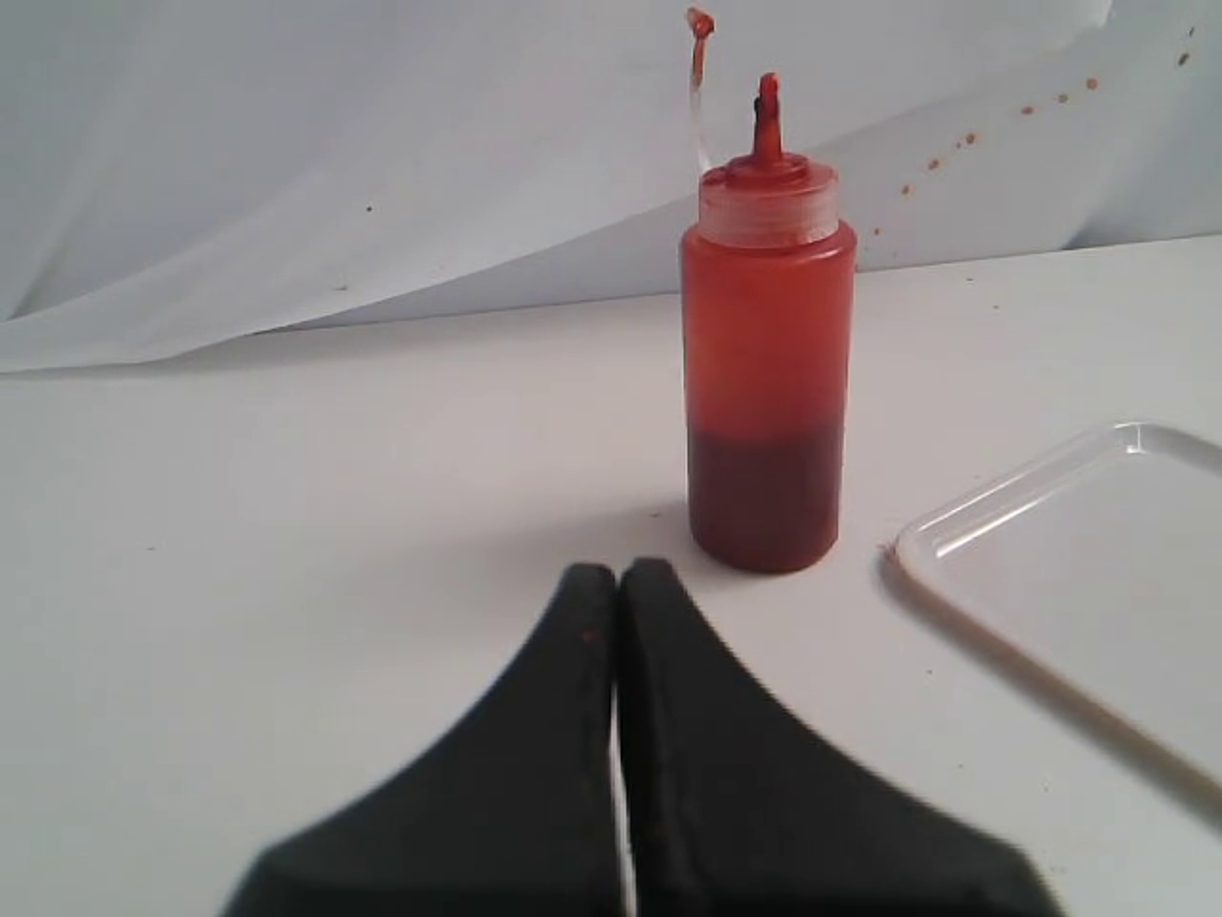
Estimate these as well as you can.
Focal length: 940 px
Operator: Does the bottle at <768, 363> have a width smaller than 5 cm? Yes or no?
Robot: No
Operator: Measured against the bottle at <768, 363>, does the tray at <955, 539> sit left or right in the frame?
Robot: right
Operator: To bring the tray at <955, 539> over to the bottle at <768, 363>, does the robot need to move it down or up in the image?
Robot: up
